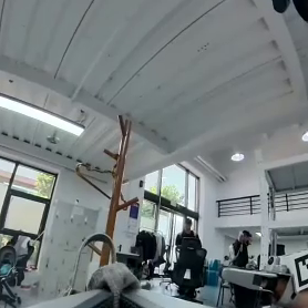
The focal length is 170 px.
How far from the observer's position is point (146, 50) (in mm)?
1684

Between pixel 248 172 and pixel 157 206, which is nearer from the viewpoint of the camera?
pixel 157 206

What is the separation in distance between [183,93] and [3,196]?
12.220ft

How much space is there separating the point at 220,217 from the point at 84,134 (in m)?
7.39

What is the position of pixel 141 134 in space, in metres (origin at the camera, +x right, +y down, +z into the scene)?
(-0.184, -0.291, 2.579)

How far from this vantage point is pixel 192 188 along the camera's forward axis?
24.861 feet

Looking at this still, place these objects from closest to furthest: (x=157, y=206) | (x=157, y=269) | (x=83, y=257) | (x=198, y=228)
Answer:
(x=83, y=257), (x=157, y=269), (x=157, y=206), (x=198, y=228)

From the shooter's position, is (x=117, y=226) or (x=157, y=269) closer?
(x=117, y=226)

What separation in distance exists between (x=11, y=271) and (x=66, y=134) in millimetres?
2447

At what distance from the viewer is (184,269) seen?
2.40 meters

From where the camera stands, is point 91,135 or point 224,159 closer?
point 91,135

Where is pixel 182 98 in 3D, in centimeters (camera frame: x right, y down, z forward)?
(36.1, -69.3, 222.3)

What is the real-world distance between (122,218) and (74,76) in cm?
347.1

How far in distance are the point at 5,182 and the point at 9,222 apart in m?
0.88

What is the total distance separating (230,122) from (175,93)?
832 mm

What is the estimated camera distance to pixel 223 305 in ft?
7.63

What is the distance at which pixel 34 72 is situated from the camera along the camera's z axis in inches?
66.13

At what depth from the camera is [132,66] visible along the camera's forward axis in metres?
1.84

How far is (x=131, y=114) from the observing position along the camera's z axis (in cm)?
249.1

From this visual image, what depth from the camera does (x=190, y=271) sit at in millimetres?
2356

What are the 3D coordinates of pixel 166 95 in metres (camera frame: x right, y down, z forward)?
(0.168, -0.737, 2.179)

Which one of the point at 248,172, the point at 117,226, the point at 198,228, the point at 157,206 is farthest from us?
the point at 248,172

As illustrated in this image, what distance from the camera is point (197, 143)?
2614 millimetres
